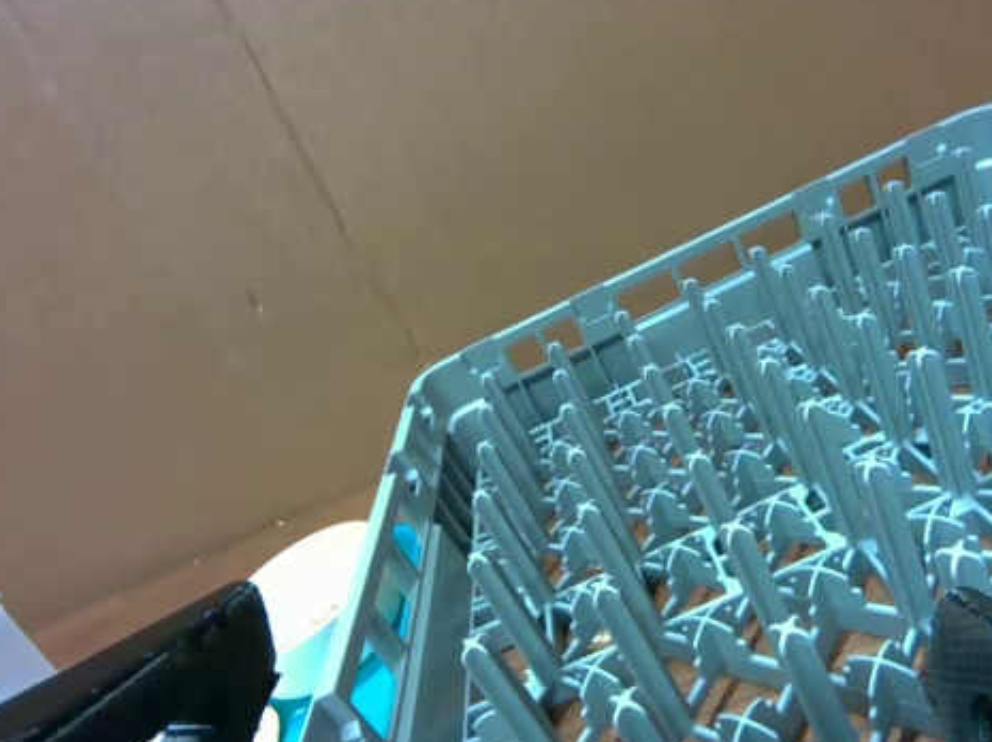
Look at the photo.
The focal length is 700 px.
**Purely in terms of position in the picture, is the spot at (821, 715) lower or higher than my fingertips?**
lower

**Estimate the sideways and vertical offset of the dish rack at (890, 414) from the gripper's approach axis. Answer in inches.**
6.0 inches to the right / 4.0 inches down

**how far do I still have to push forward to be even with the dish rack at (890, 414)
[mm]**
251 millimetres

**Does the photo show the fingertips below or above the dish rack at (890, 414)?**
below

